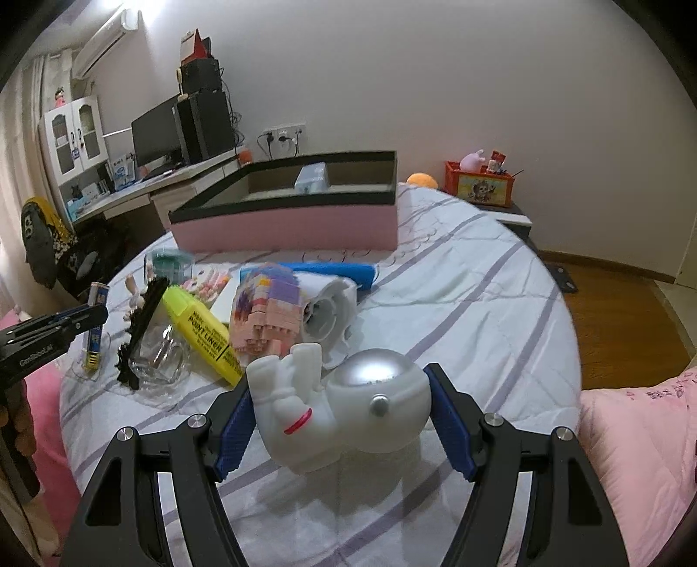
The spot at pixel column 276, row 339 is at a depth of 0.12 m.
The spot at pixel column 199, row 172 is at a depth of 0.97 m.
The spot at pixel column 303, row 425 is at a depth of 0.08 m.
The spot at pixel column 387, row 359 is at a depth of 0.10 m.
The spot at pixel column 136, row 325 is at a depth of 0.16 m.
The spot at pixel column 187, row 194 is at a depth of 0.97 m.
